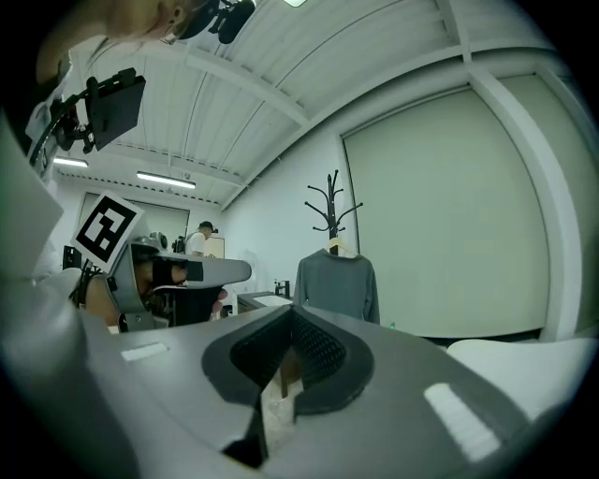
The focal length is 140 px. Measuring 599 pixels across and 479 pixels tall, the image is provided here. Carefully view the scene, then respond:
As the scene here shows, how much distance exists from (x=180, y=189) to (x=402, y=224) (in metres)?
4.630

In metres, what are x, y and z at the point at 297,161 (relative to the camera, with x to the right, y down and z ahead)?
(-0.026, -1.049, 1.818)

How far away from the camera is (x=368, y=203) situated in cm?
122.6

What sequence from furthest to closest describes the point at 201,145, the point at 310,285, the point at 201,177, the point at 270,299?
the point at 201,177, the point at 201,145, the point at 270,299, the point at 310,285

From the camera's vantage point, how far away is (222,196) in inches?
145.33

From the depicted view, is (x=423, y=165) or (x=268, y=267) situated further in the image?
(x=268, y=267)

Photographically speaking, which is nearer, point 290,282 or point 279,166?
point 290,282

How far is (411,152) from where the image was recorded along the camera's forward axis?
3.092 ft

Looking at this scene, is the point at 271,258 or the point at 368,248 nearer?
the point at 368,248

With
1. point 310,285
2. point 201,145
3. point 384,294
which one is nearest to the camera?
point 310,285

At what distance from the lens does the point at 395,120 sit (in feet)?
3.359

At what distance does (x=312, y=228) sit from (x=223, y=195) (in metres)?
3.278

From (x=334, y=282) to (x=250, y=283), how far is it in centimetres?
179.9

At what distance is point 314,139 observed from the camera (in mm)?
1609

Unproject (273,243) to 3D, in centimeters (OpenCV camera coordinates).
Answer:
(-35.8, 9.4, 197.8)

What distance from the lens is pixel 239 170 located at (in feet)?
8.516

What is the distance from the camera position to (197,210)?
3699 mm

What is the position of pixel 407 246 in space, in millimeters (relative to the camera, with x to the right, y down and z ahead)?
(851, 74, 949)

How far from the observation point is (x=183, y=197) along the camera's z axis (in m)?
3.428

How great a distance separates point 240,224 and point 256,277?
139.1 cm

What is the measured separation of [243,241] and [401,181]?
9.007ft

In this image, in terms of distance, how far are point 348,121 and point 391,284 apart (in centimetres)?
171.9

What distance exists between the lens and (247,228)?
2.710 metres
